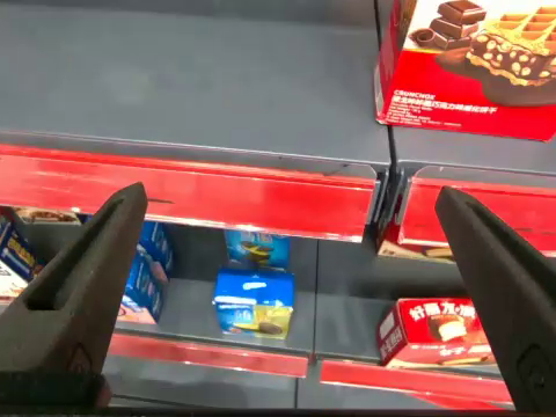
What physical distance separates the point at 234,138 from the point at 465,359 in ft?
1.596

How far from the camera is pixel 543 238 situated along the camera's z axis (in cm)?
22.7

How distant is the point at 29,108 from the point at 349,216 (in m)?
0.215

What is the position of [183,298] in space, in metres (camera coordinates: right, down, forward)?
(-0.155, 0.147, 0.613)

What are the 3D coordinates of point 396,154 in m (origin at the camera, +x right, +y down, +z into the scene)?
(0.068, -0.031, 0.221)

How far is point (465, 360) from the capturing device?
534mm

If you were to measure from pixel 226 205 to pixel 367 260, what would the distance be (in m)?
0.473

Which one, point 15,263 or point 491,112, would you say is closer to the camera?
point 491,112

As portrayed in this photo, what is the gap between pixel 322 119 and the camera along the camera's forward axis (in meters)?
0.236

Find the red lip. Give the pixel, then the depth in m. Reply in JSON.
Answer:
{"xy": [165, 191], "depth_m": 0.230}

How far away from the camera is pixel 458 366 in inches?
21.75

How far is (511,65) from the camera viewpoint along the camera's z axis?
190 mm

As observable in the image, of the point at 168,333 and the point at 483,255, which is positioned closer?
the point at 483,255

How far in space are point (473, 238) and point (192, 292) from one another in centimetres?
56.4

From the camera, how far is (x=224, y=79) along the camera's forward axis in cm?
25.6

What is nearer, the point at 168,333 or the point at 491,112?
the point at 491,112

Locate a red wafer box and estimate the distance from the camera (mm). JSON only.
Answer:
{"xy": [500, 58], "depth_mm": 187}

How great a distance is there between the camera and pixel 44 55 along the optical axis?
0.885 ft

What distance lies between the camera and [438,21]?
0.176 meters
